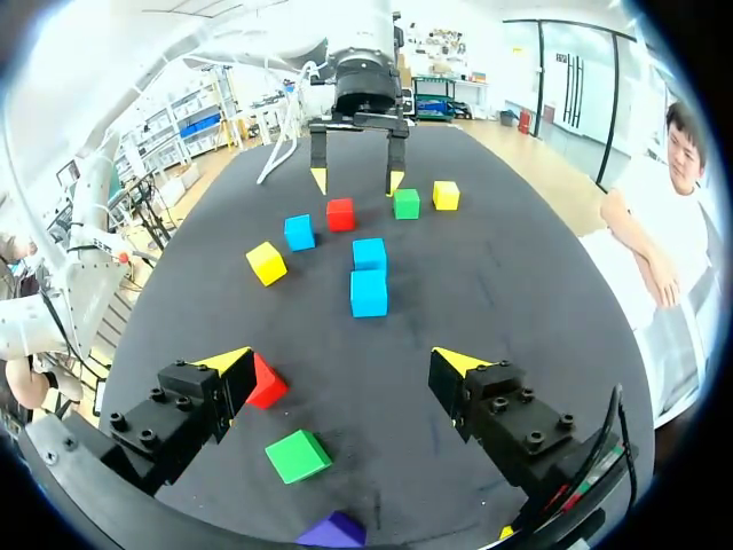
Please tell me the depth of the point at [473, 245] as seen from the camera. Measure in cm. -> 26 cm
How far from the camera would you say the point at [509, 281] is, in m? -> 0.22 m
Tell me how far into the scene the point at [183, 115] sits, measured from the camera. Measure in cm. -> 292 cm
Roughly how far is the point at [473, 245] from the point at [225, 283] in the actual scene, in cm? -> 30 cm
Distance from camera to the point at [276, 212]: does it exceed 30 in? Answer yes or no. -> no
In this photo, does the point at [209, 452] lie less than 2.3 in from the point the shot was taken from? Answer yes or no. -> no
